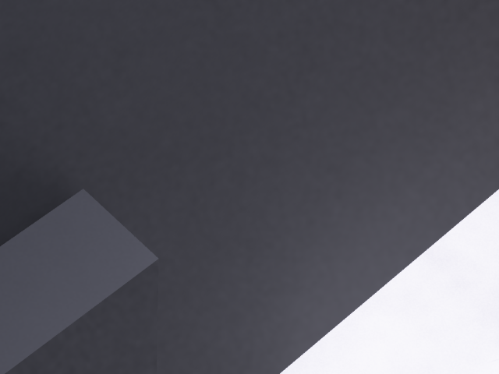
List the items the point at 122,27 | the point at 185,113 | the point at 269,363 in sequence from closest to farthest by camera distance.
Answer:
the point at 122,27
the point at 185,113
the point at 269,363

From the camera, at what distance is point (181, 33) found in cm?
30.1

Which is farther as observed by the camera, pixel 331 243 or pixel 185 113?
pixel 331 243

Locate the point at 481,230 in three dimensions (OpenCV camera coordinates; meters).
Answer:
(0.109, 0.020, 0.655)

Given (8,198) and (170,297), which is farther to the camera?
(170,297)

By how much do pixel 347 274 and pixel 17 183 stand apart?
215mm

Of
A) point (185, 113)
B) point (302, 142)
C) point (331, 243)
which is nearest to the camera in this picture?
point (185, 113)

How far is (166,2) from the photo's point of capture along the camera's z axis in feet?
0.95

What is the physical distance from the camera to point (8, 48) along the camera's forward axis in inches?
10.19

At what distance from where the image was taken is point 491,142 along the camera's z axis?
1.679ft

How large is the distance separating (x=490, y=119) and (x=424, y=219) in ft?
0.15

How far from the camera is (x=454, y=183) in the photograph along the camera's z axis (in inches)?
20.06

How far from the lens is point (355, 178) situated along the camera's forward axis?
0.43 metres

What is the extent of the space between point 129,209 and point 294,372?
0.28 meters

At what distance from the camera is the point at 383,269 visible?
513 mm

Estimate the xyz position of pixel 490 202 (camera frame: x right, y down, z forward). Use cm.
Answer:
(11.5, 0.7, 66.5)

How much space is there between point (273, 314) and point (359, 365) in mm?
160

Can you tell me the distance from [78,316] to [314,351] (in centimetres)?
33.0

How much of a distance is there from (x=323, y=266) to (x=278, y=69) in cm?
13.0

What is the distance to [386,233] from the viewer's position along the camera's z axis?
489mm

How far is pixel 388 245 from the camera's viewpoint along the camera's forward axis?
0.50 meters

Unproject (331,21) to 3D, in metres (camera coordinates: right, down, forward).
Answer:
(0.021, -0.042, 0.351)
